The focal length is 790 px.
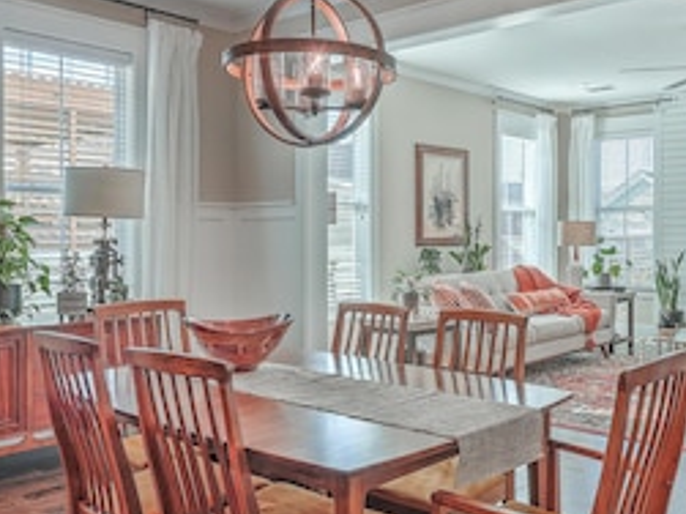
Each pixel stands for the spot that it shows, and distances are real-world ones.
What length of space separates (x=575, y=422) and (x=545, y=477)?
270 cm

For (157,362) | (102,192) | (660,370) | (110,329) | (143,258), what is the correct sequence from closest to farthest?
(660,370), (157,362), (110,329), (102,192), (143,258)

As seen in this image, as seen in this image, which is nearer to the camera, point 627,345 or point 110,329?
point 110,329

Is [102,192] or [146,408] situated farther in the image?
[102,192]

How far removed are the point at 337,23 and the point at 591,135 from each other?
7.13 m

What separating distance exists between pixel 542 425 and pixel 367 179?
4.94 meters

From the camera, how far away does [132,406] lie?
8.33 feet

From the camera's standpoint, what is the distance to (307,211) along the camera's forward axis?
5.67 meters

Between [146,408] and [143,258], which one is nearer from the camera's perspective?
[146,408]

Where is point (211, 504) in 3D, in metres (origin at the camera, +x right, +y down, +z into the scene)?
(-0.32, 0.63, 2.09)

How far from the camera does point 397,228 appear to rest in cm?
740

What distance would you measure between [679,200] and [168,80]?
5590 mm

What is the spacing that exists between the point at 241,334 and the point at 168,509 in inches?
34.6

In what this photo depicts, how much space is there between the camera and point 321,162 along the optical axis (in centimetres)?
562

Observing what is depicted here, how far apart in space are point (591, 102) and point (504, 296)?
9.74 feet

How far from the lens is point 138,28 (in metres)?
5.36

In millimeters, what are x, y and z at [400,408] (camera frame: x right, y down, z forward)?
(190, 472, 2473)

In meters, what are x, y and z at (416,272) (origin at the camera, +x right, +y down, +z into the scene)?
(0.74, 0.14, 7.52)

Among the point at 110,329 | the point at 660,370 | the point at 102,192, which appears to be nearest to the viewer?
the point at 660,370

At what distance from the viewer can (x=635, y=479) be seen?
1.79m

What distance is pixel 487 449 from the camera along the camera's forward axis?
7.02ft

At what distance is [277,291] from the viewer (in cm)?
578

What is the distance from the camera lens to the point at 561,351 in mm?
7054
